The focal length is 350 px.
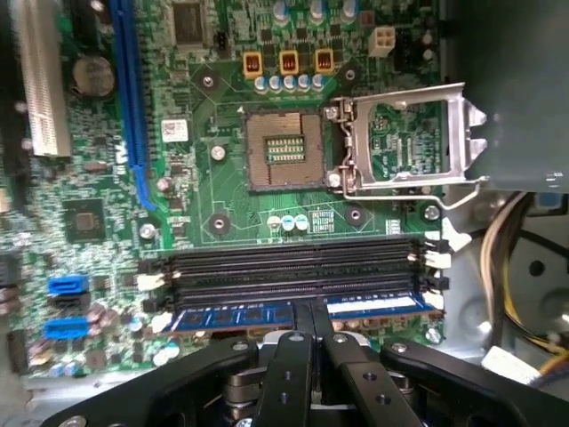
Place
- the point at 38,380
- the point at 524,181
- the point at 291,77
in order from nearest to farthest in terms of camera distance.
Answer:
the point at 524,181, the point at 291,77, the point at 38,380

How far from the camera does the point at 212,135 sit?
0.187m

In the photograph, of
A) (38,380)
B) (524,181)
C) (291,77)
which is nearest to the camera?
(524,181)

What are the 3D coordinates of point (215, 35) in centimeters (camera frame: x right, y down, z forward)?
(-3.5, -9.1, 17.5)

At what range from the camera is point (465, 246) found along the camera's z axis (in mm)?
210

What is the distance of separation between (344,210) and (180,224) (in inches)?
3.57

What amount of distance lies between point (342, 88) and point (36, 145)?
158 millimetres

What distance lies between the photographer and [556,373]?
16.8 cm

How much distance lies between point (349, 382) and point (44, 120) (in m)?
0.180

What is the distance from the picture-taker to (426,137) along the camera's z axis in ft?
0.630

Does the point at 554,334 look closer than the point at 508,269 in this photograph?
Yes

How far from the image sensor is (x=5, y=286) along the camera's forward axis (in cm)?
18.2

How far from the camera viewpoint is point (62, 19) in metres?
0.175

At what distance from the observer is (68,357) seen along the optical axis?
0.196 meters

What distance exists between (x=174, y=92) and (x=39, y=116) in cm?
6.5

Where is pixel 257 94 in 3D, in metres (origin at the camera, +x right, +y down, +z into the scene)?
(-0.015, -0.065, 0.186)

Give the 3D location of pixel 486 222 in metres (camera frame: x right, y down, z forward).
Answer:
(0.119, 0.003, 0.207)

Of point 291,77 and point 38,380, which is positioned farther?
point 38,380

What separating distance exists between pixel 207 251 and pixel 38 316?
0.102 metres

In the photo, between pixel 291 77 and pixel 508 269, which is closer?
pixel 291 77

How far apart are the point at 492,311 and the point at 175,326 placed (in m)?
0.182

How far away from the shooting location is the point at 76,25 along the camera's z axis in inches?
6.84

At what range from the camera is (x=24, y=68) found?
16.7cm
